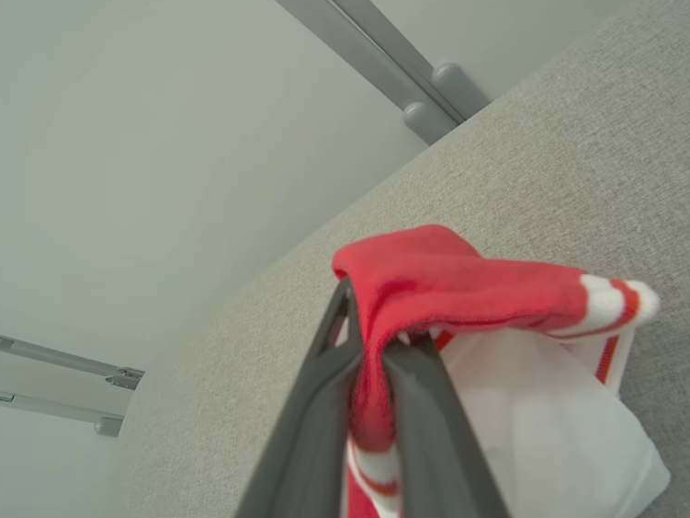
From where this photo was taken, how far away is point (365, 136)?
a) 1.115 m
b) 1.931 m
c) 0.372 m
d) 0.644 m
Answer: d
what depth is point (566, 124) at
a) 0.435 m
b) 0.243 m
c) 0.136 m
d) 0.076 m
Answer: b
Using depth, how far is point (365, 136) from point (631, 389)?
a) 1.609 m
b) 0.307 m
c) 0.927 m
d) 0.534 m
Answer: d
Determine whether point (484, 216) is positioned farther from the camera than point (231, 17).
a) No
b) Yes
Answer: a
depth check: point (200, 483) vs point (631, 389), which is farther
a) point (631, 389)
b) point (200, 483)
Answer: b
